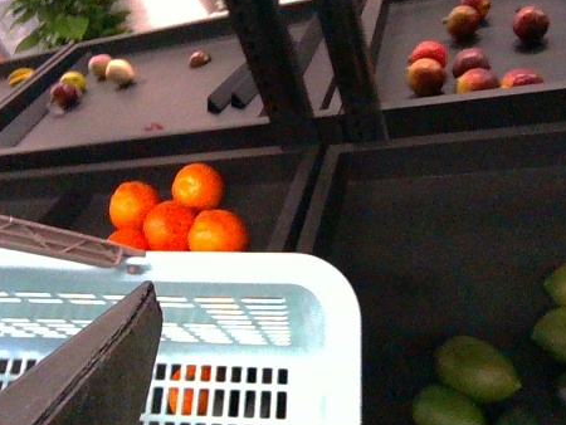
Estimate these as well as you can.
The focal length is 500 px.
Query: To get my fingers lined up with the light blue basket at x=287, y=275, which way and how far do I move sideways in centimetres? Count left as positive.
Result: +2.3
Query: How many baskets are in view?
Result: There is one basket in view.
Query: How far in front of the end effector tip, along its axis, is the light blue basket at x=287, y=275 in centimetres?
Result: 14.0
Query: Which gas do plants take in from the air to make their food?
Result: Carbon dioxide
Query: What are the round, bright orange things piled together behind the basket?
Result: They look like oranges.
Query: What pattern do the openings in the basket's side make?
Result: Rows of narrow vertical slots
